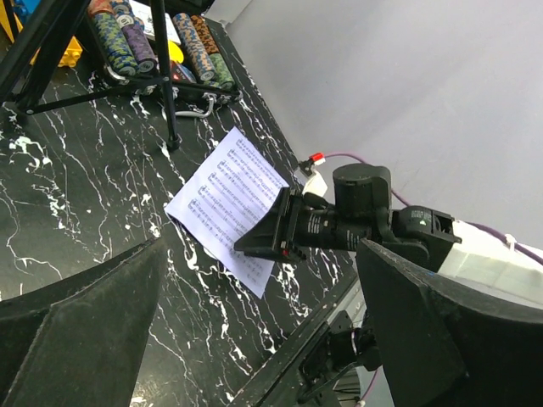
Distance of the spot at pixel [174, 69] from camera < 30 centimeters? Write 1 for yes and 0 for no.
0

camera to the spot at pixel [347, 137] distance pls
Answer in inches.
The spot at pixel [347, 137] sits about 30.6 inches away.

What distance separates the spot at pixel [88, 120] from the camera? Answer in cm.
Looks like 44.4 centimeters.

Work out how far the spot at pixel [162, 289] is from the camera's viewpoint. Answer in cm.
It's about 41.6 centimeters away.

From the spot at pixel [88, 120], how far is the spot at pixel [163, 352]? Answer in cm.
About 31.5 centimeters.

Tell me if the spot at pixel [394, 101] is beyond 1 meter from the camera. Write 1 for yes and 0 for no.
0

